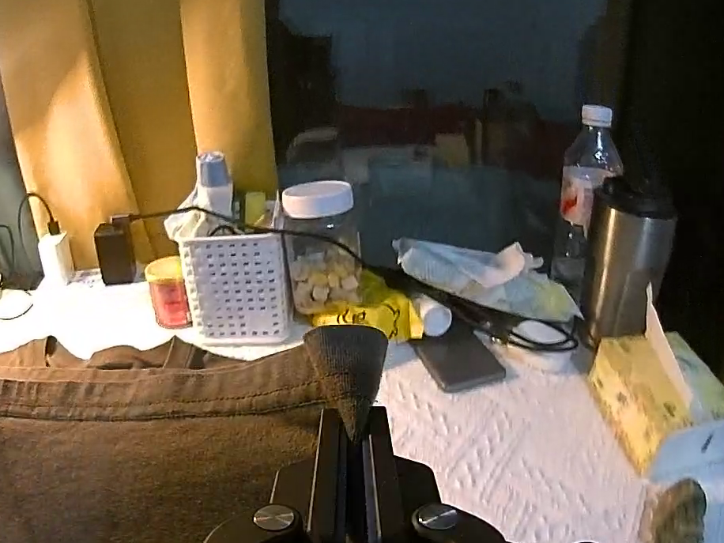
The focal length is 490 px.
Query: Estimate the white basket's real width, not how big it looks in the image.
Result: Just about 97 mm.
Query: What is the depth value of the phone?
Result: I'd say 426 mm.
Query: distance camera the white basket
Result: It's roughly 431 mm from the lens.
